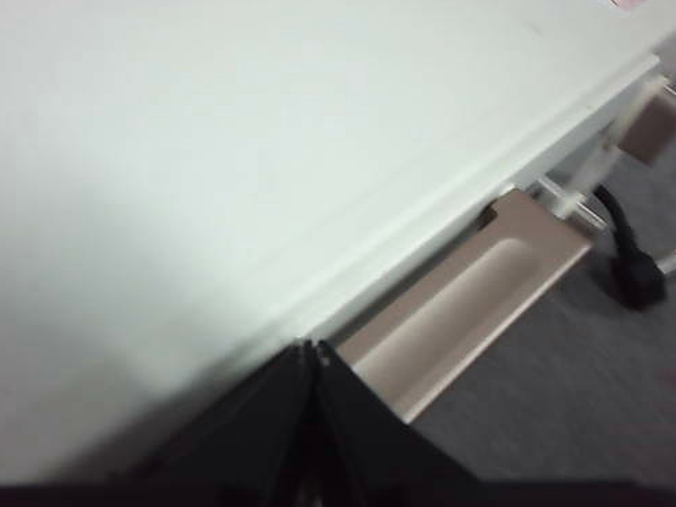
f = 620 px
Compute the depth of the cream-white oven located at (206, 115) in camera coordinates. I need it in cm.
It's about 16.6 centimeters away.
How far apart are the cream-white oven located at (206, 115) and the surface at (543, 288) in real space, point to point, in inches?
Somewhere around 3.9 inches.
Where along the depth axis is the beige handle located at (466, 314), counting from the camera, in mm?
About 154 millimeters from the camera.
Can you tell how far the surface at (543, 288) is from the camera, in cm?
It's roughly 16.0 centimeters from the lens.
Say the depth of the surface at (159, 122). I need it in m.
Roughly 0.163 meters from the viewpoint.
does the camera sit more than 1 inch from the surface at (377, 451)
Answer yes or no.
yes
